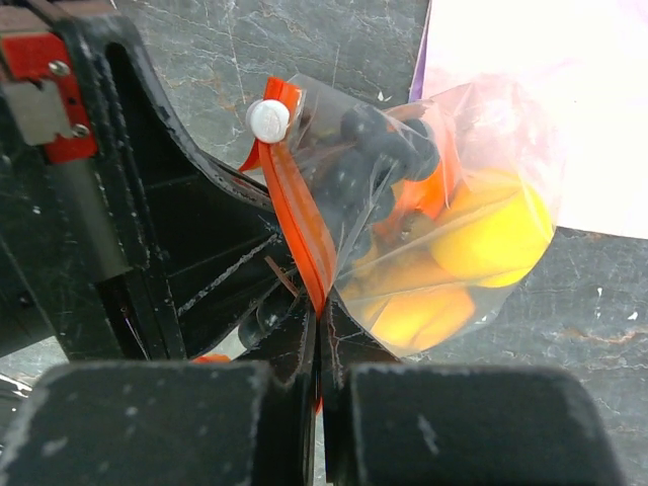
How much distance separates the camera from point (28,103)?
6.1 centimetres
the depth at point (182,277)?
11.3 centimetres
nearer the camera? point (616,360) or point (599,77)
point (599,77)
the depth at point (564,60)?
33.0 centimetres
